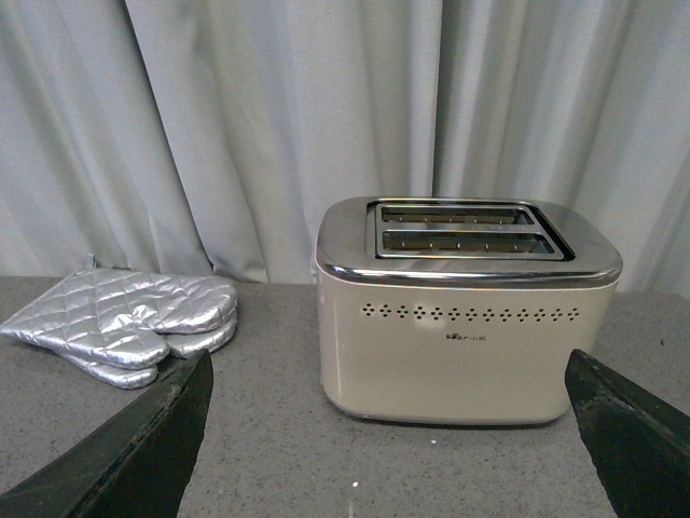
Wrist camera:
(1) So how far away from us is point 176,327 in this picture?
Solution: 19.6 inches
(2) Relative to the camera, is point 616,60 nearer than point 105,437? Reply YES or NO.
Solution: NO
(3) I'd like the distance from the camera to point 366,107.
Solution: 19.3 inches
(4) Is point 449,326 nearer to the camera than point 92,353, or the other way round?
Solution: Point 449,326
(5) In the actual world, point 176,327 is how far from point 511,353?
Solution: 14.3 inches
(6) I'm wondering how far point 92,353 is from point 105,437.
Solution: 18.1 inches
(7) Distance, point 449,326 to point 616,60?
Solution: 15.7 inches
